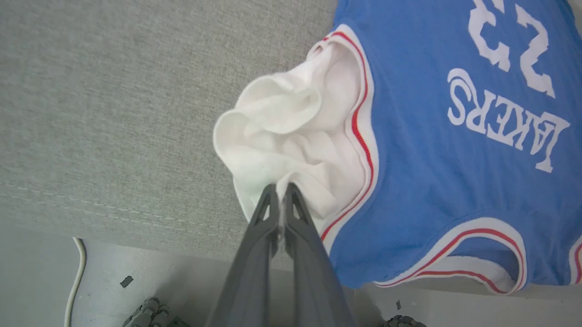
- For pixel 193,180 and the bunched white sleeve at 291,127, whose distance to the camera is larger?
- pixel 193,180
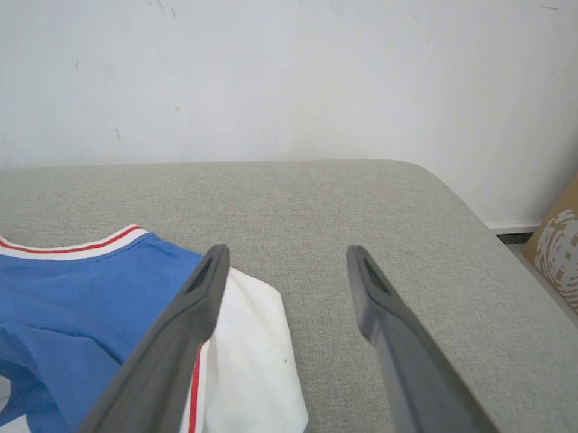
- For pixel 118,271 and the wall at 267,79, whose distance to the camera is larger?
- the wall at 267,79
